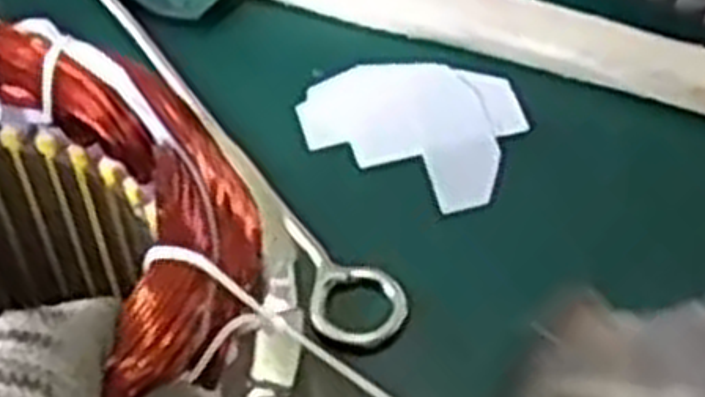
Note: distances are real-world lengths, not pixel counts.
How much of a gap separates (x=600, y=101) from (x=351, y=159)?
4.04 inches

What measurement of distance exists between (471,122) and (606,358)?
0.21 m

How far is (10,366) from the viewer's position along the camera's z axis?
22.2 centimetres

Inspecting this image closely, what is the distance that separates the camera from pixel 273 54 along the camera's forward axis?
0.53 meters

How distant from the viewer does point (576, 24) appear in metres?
0.50

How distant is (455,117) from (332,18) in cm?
7.6

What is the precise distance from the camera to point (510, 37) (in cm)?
50.9

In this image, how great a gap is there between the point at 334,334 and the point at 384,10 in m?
0.15

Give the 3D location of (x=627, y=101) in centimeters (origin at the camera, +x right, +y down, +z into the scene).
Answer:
(11.0, -3.9, 49.6)

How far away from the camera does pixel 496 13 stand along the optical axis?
0.51 metres

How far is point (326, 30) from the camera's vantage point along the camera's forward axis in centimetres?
53.0

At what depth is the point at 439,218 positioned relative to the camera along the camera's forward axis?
1.563 ft

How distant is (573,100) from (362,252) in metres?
0.11

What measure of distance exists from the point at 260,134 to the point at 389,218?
6.4cm

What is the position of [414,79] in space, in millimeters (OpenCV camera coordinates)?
(25, -48, 509)

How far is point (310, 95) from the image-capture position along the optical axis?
0.51 meters

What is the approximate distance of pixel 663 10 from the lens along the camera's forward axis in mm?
512

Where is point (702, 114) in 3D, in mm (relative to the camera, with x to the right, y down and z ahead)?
(140, -34, 489)
